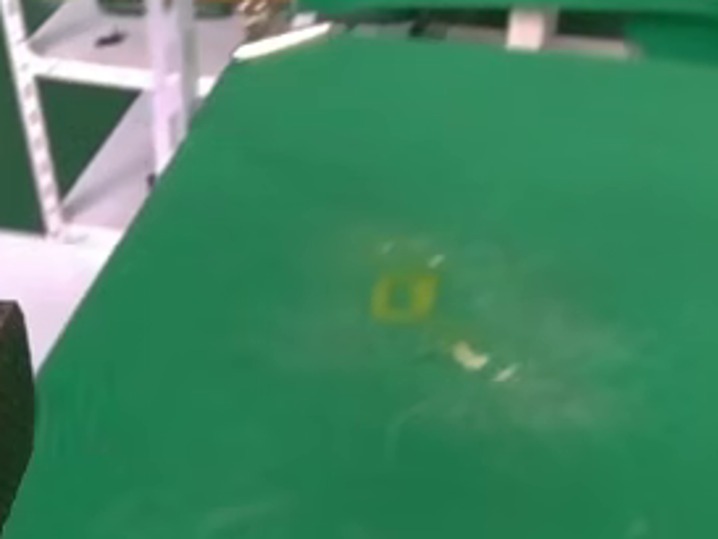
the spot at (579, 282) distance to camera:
59 cm.
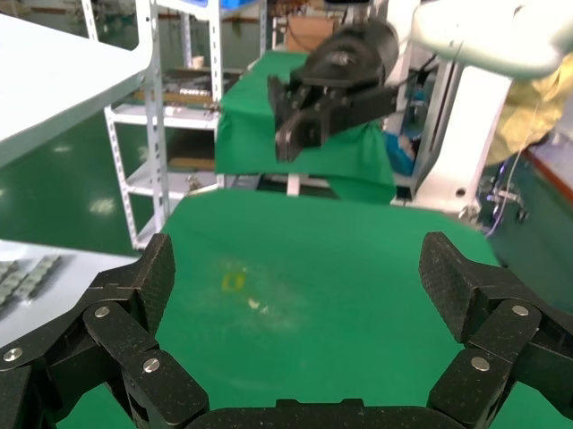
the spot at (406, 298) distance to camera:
58 cm.
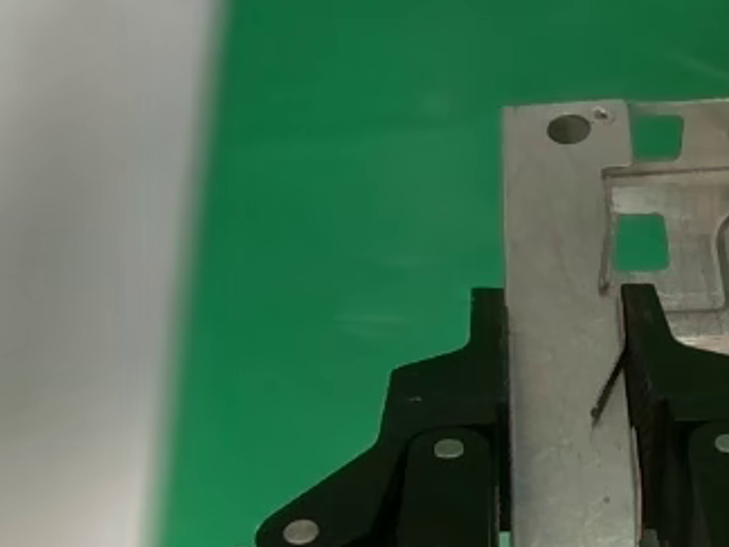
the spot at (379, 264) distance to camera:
29 cm.
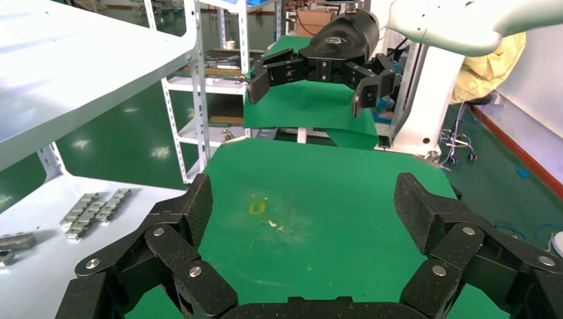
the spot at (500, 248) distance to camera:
10 cm.
